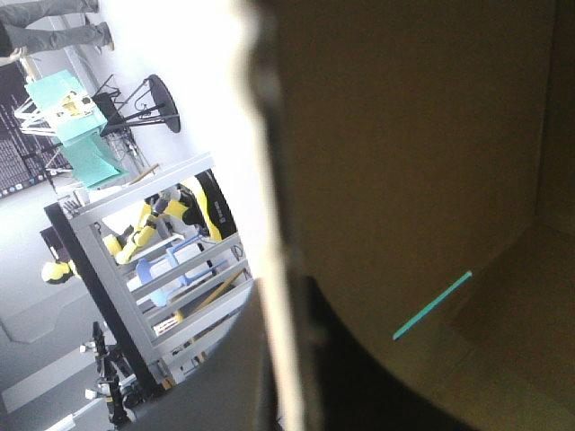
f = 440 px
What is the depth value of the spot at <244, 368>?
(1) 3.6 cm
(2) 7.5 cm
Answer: 2
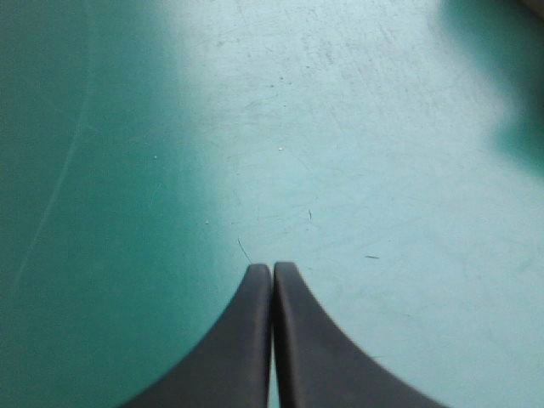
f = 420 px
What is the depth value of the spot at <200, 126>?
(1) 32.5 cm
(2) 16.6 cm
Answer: 1
